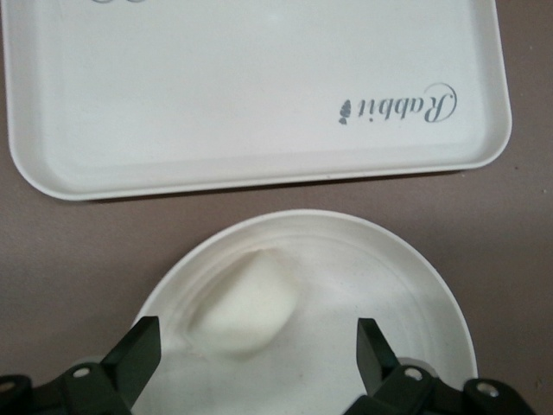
shift to point the gripper at the tray located at column 149, row 97	2.6 inches left; 5.0 inches up
shift to point the gripper at the plate located at column 356, row 271	2.2 inches right; 0.9 inches up
jaw tips to the plate located at column 356, row 271 forward along the approach axis	1.5 inches
sensor-to-tray located at column 149, row 97 distance	7.8 inches
